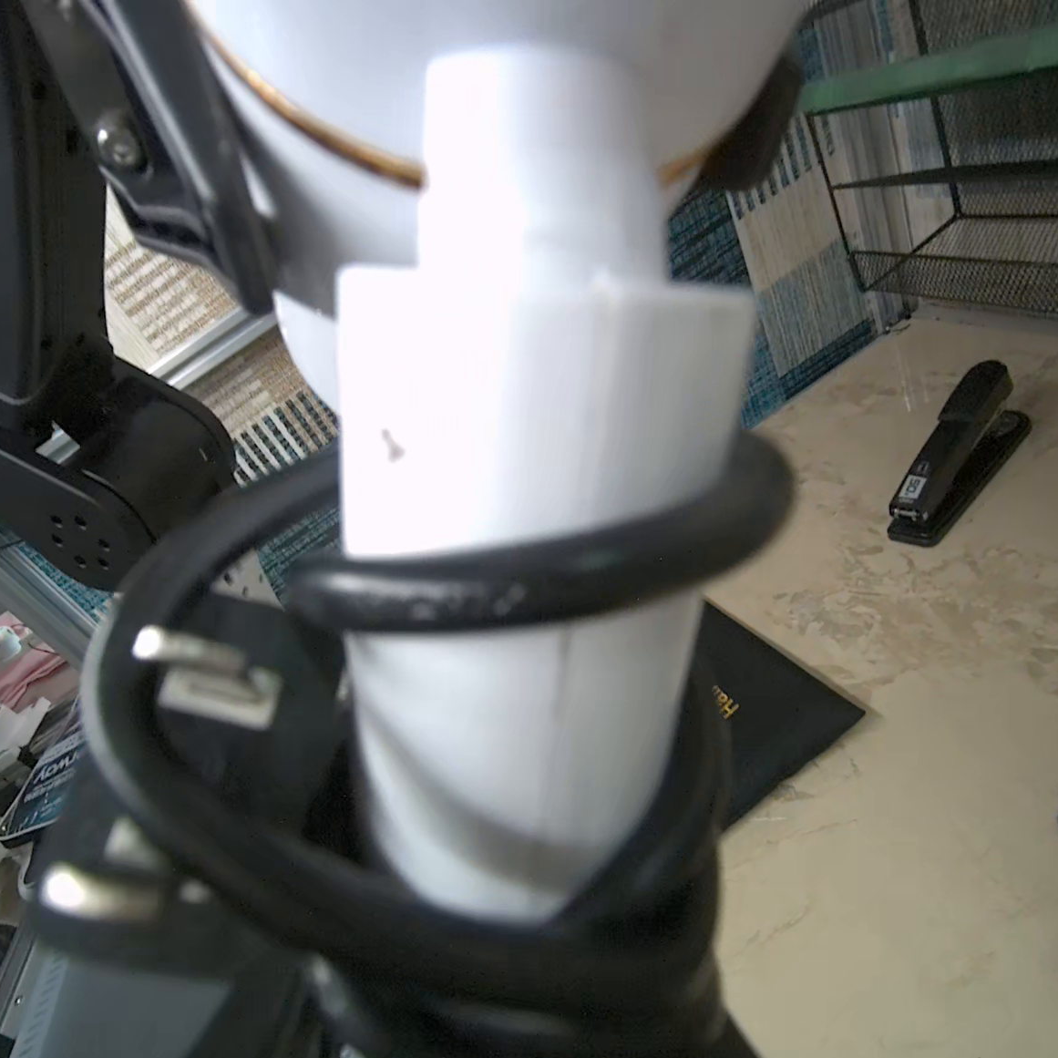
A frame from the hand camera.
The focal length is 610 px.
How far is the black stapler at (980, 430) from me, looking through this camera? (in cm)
Roughly 50.4 centimeters.
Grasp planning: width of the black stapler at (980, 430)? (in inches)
About 2.5 inches, judging by the image.
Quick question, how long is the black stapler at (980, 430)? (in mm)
155 millimeters.
